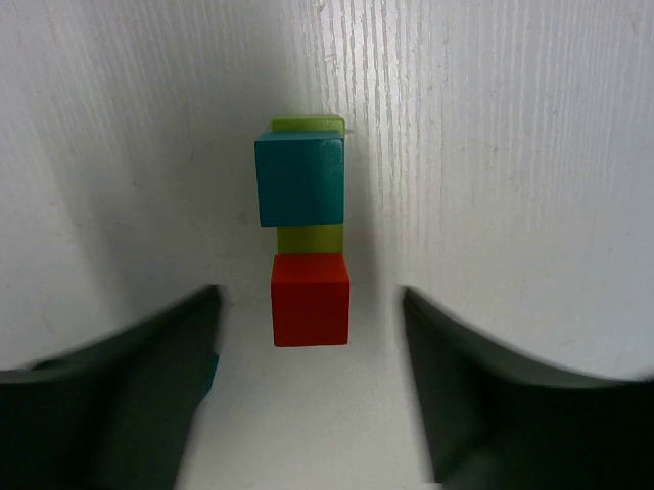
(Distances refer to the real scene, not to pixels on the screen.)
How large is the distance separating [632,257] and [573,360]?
0.061 metres

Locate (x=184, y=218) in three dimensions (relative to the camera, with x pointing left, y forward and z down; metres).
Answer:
(0.059, 0.166, -0.013)

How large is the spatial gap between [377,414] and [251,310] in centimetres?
9.1

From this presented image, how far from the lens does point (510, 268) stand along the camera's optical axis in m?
0.186

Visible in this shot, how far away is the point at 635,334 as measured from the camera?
0.678 ft

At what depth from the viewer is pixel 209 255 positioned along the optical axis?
0.567 ft

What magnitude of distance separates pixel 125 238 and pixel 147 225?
0.038ft

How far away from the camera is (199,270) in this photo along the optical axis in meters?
0.175

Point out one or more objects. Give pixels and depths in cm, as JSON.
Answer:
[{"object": "red cube", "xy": [309, 302], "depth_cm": 13.0}, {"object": "wood block tower", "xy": [308, 195], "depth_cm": 11.6}, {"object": "teal cube", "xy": [298, 177], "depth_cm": 11.4}]

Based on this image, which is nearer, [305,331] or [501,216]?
[305,331]

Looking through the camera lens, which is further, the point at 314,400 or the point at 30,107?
the point at 314,400

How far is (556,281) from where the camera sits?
0.191m

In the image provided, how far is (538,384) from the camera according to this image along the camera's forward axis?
0.061 metres

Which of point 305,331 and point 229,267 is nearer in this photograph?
point 305,331

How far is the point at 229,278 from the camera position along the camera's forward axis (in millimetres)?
178

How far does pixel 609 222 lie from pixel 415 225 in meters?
0.091

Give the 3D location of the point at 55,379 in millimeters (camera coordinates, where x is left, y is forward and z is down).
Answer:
(43, 62, 20)

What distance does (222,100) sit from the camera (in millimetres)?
150
